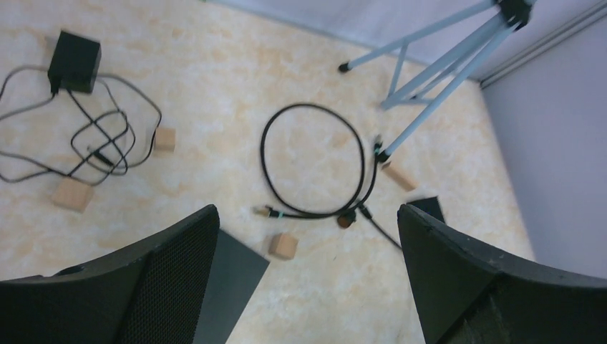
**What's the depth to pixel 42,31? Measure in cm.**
Depth: 42.2 cm.

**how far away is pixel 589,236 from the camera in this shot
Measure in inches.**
I'd say 28.7 in.

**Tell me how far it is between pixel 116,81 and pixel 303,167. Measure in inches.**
approx 12.3 in

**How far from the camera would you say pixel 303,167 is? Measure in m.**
Close to 0.543 m.

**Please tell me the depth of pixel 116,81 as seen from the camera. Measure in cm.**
I'd estimate 44.5 cm.

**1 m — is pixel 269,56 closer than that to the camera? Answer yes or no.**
Yes

